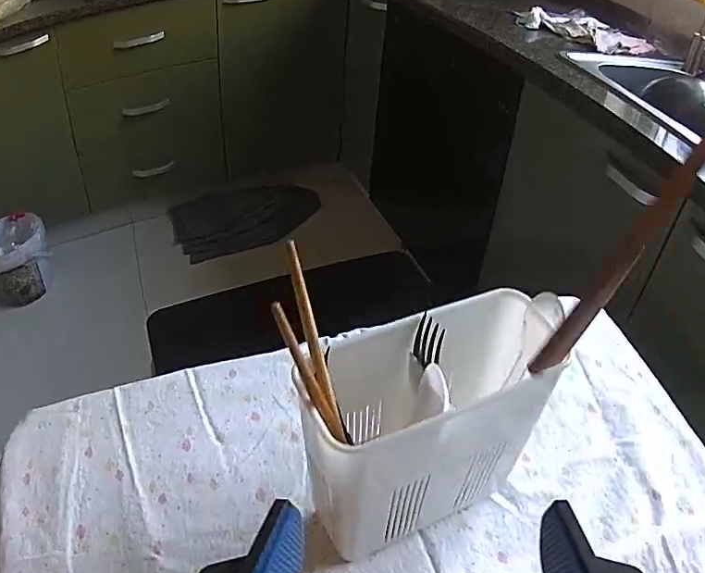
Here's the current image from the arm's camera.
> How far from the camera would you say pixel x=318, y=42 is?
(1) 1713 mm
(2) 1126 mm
1
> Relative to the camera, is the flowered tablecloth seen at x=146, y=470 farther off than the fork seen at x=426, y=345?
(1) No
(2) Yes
2
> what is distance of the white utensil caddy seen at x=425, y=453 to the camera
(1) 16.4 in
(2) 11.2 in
2
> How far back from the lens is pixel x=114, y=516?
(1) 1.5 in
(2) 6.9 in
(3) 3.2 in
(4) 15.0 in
4
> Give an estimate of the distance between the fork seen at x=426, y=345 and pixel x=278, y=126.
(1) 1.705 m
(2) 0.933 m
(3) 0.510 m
1
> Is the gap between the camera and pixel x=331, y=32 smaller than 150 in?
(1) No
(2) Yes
2
